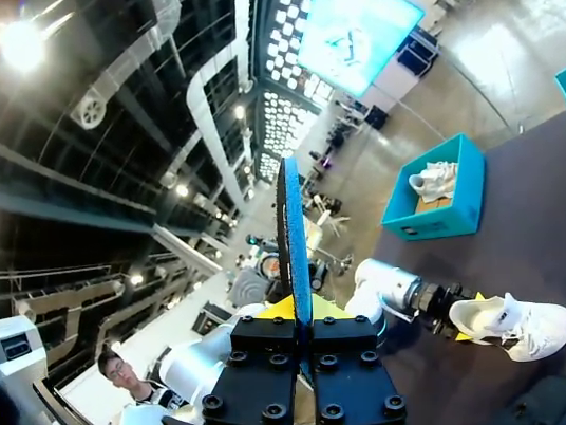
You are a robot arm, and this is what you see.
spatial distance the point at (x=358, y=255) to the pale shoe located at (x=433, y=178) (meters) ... 2.46
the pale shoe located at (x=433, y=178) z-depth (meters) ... 0.64
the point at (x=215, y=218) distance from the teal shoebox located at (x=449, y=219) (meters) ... 7.90
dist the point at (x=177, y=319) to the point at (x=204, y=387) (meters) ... 5.02
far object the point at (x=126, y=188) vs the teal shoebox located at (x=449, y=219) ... point at (x=126, y=188)
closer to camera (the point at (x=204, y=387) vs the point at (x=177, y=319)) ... point at (x=204, y=387)
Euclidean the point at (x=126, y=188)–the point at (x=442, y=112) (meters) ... 6.95
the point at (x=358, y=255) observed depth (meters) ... 2.93
